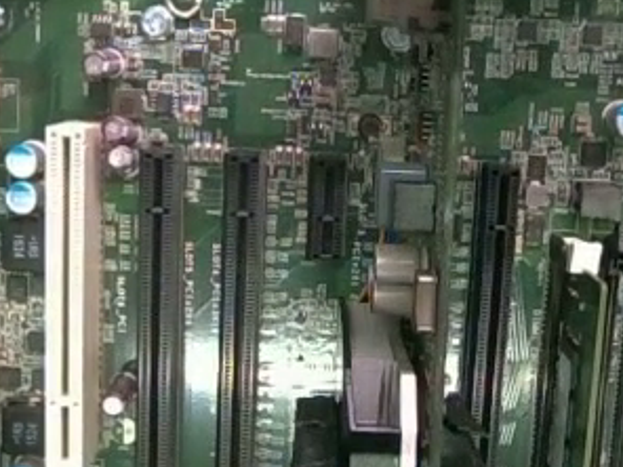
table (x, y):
can't see any table
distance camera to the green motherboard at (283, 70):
20.0 centimetres
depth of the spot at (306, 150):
20.3 centimetres
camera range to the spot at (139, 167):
20.2 centimetres
